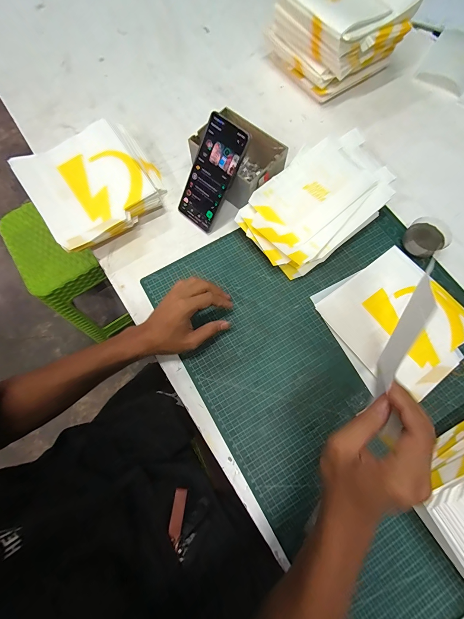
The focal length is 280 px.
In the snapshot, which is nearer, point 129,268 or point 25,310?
point 129,268

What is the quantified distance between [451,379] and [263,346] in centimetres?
28.3

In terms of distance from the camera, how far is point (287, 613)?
0.275 metres

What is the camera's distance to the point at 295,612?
0.268 m

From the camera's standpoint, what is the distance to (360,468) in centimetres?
23.4

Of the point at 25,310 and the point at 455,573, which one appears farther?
the point at 25,310

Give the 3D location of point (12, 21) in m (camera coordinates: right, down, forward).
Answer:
(-0.547, -0.718, 0.705)

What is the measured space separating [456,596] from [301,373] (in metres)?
0.313

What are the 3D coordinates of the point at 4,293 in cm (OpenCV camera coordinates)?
(-104.2, -7.3, 129.4)

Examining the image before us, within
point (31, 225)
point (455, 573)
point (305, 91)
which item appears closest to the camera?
point (455, 573)

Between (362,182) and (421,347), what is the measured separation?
0.921 feet

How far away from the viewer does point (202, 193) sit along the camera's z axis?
477mm

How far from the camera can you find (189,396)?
1.376ft

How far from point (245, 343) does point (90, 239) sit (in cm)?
29.8

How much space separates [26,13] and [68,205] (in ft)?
2.153

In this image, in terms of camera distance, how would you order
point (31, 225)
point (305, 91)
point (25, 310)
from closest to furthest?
point (305, 91) → point (31, 225) → point (25, 310)

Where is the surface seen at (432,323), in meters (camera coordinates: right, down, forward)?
(0.309, 0.022, 0.436)

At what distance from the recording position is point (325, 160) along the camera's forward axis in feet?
1.545

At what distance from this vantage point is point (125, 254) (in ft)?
1.622

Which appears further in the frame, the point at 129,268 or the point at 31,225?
the point at 31,225

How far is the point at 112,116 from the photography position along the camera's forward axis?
0.595 m

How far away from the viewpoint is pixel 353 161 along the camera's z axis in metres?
0.477

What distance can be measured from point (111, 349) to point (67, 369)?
63 millimetres
